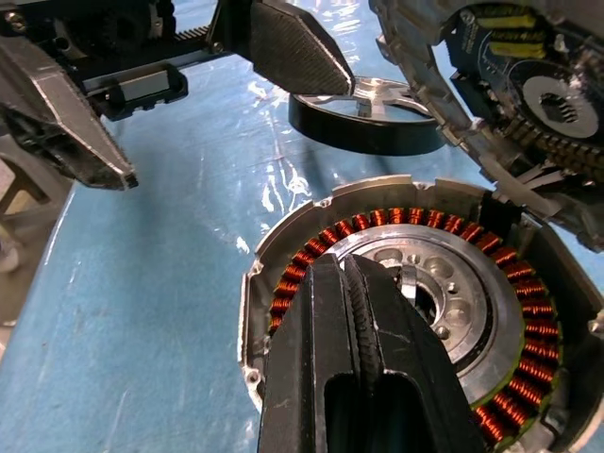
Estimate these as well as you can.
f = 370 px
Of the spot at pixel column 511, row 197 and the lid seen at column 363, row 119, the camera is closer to the spot at pixel column 511, row 197.
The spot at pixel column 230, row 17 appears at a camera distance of 14.0 centimeters.
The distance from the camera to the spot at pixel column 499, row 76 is 8.4 centimeters.
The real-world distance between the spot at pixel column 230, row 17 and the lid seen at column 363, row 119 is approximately 6.6 centimeters.
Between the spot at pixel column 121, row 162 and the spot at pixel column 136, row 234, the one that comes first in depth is the spot at pixel column 121, row 162.
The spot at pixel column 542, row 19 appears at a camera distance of 6.8 centimeters.
